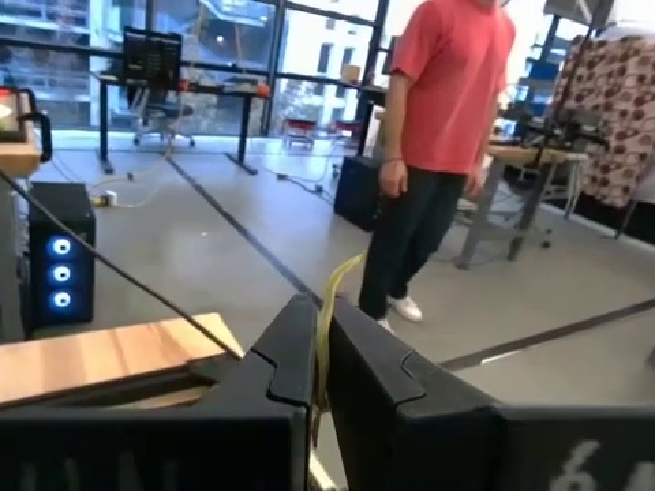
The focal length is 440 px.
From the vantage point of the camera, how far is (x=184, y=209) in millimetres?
3012

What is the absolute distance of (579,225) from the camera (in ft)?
14.370

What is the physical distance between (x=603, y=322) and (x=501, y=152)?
1.121 m

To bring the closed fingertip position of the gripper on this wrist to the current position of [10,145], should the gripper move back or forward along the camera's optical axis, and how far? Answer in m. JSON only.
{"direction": "forward", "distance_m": 1.006}

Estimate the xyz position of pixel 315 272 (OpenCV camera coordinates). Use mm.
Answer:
(-73, 150, 2543)

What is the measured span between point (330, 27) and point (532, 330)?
3541 millimetres

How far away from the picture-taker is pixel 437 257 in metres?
3.095

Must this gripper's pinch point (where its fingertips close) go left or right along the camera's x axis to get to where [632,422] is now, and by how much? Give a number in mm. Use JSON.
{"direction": "right", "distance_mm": 24}

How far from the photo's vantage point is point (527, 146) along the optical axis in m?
2.888

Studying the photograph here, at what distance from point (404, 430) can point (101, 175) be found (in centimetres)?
375.0

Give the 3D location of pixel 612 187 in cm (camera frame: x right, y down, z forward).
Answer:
(244.3, -50.2, 407.6)

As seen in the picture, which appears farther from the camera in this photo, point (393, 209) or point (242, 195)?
point (242, 195)

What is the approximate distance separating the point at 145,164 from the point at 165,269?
74.30 inches

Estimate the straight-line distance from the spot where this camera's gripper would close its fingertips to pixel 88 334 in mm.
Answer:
503

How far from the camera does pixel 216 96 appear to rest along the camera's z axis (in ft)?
12.908

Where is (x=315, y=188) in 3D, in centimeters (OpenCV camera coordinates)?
(-11.0, -48.6, 383.3)

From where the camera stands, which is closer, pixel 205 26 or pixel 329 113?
pixel 205 26

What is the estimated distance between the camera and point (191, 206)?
308.8cm

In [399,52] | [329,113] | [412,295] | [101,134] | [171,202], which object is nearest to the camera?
[399,52]

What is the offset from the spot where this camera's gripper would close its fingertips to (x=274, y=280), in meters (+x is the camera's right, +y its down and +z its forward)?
(-0.286, 0.168, 2.264)

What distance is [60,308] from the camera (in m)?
1.678

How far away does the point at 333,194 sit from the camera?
377.4 centimetres

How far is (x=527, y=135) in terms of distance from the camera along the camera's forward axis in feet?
9.677

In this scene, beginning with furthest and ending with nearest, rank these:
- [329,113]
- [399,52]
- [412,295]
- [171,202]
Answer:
[329,113] → [171,202] → [412,295] → [399,52]

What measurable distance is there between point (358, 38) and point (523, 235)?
2.750 metres

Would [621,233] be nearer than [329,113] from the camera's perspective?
Yes

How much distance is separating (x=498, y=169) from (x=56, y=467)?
305.9cm
